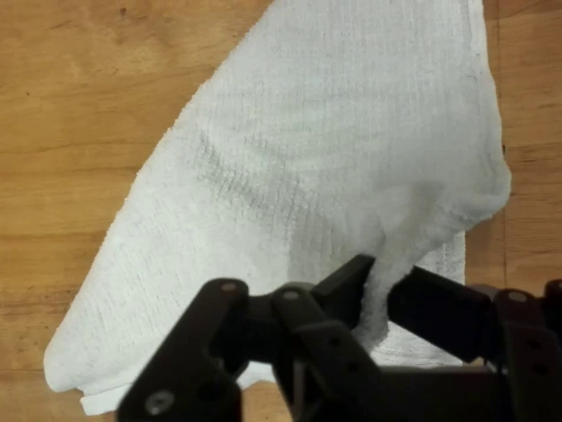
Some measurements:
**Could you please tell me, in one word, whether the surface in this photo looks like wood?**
Yes

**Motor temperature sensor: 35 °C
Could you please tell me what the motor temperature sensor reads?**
It reads 35 °C.

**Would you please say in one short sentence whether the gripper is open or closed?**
The gripper is closed on a fold of the material.

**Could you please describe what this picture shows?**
A black robotic gripper is pinching part of a folded white cloth that lies on a wooden surface.

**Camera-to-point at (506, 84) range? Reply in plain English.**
Roughly 25.3cm.

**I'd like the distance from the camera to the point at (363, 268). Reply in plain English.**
Depth: 15.3cm.

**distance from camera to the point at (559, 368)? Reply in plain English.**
Close to 8.5cm.

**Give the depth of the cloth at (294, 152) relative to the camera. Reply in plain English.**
Roughly 24.7cm.

